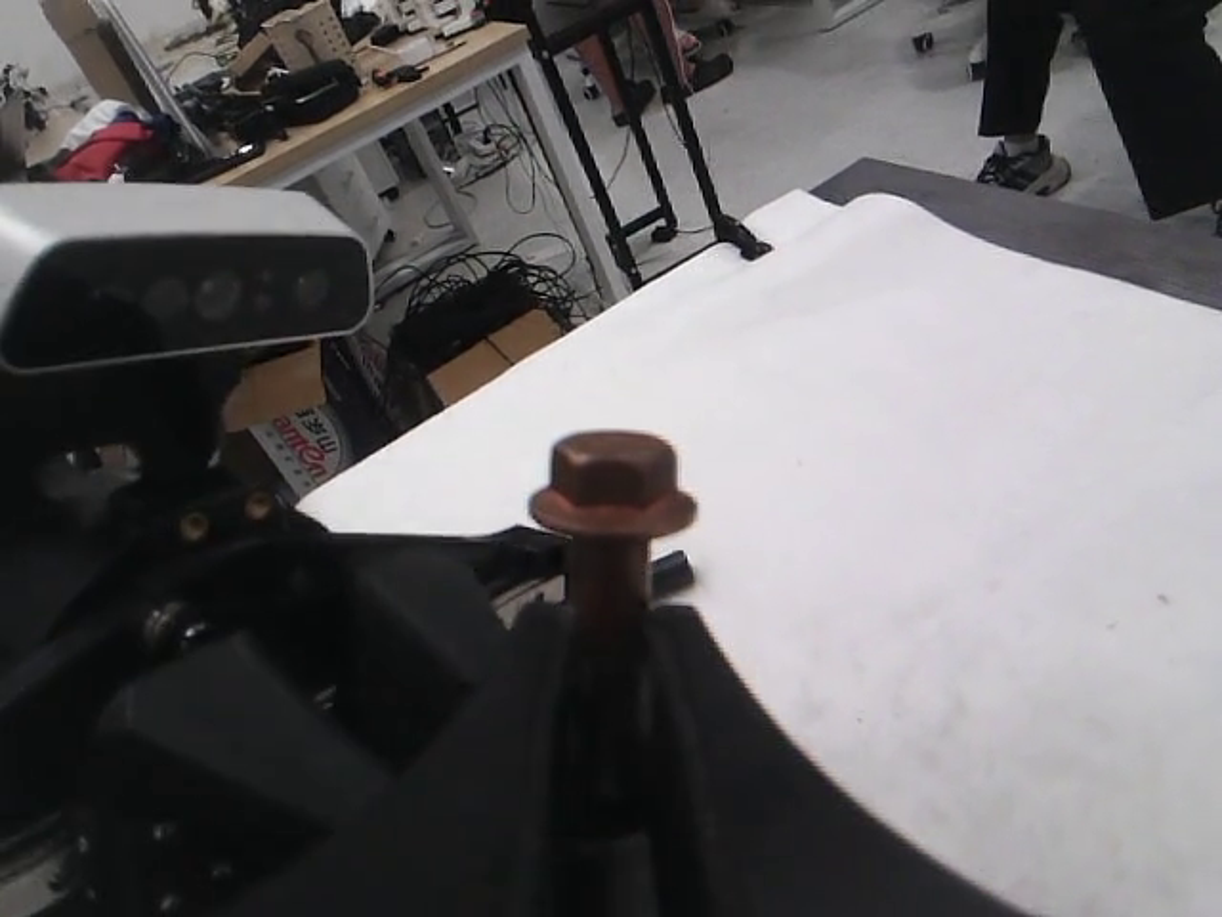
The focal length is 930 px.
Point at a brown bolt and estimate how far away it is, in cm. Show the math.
Location: (613, 497)
Edges: (582, 434), (651, 595)
Size in the image = √((651 - 582)² + (595 - 434)²) = 175 px
Physical size ≈ 2.1 cm
Depth = focal length × physical size / size in the image = 930 × 2.1 / 175 = 11.2 cm
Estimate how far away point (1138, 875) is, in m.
0.311
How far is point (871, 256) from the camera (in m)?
0.658
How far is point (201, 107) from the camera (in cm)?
194.2
